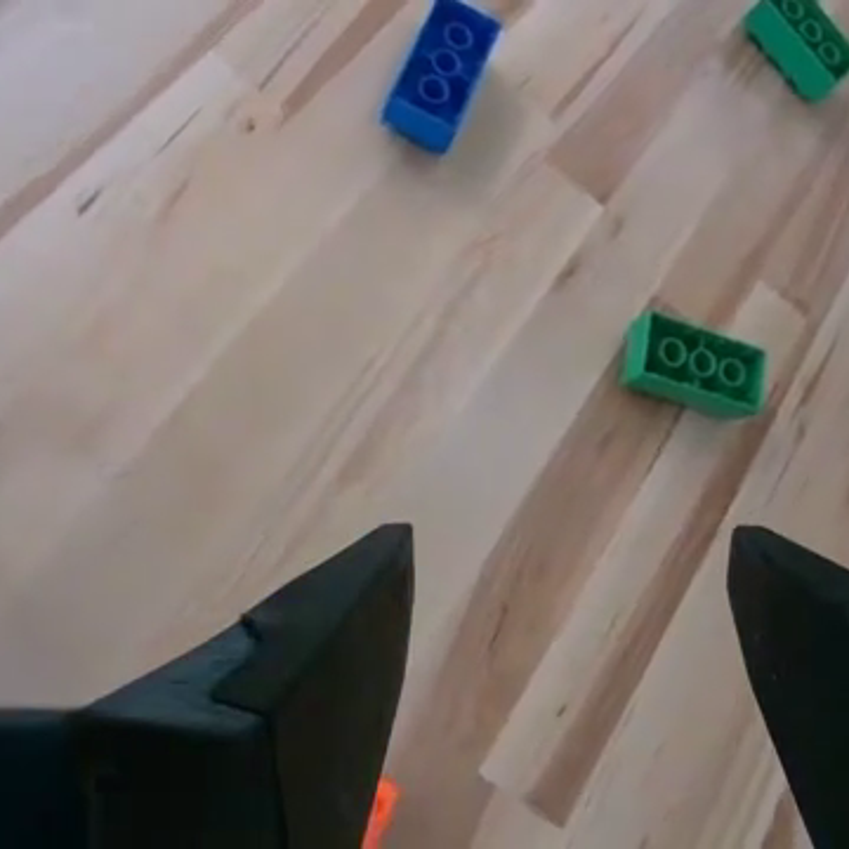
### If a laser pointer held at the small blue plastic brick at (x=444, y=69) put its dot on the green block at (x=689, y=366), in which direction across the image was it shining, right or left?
right

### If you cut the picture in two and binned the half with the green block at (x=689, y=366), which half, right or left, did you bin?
right

